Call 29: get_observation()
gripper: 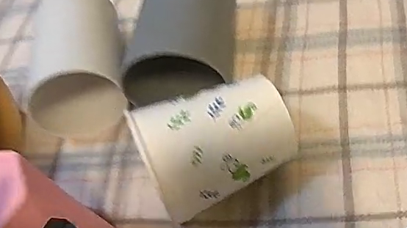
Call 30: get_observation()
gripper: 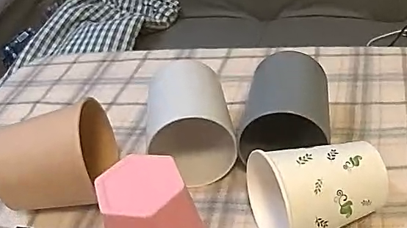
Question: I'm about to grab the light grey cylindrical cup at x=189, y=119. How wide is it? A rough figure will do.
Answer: ~66 mm

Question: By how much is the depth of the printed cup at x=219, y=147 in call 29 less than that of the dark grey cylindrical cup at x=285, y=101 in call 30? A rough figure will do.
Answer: 104 mm

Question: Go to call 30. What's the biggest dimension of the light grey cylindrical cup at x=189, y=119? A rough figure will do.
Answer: ~113 mm

